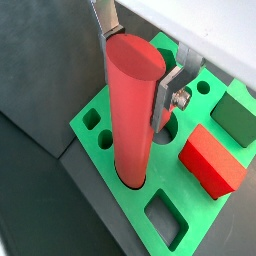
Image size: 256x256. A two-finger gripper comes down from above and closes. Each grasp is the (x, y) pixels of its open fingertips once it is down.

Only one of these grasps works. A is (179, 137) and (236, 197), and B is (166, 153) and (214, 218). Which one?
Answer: A

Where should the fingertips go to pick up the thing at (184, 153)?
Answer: [[179, 137], [237, 195]]

